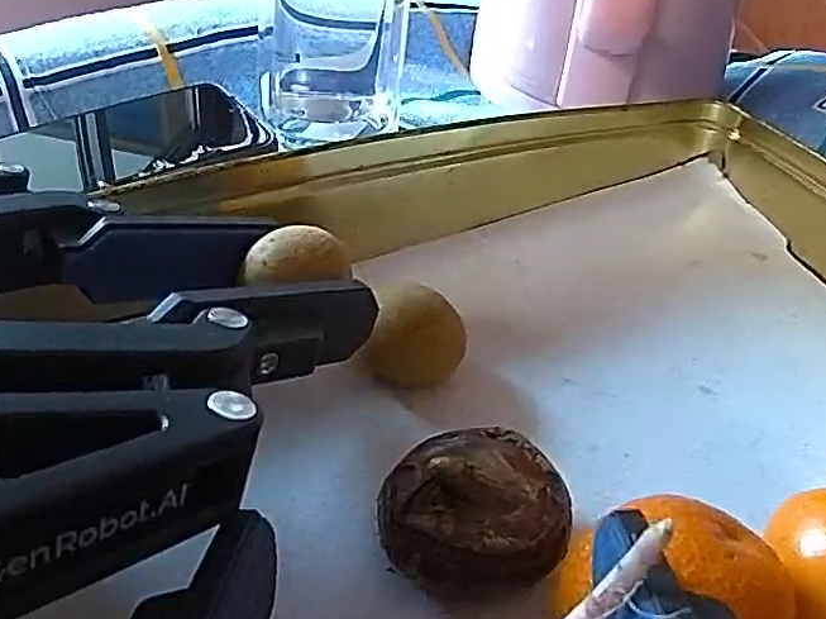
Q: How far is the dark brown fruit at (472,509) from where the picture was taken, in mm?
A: About 151 mm.
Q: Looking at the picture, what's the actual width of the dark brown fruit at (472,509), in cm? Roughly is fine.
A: My estimate is 4 cm.
